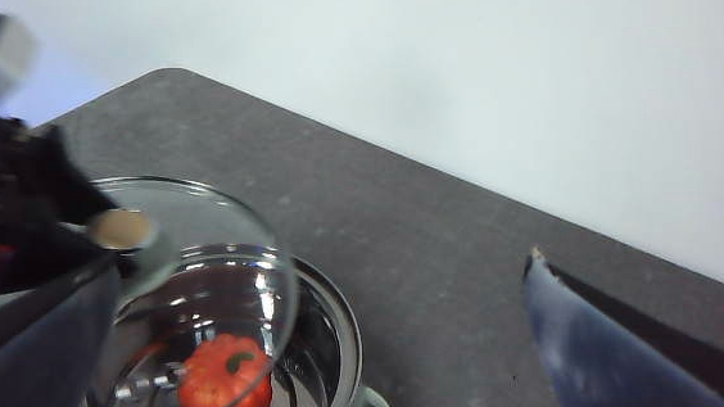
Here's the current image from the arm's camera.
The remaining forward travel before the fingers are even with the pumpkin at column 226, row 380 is 0.27 m.
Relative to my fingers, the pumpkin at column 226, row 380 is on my left.
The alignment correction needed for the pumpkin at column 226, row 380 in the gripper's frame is 0.08 m left and 0.28 m down.
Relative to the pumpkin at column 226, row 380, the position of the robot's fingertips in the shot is higher.
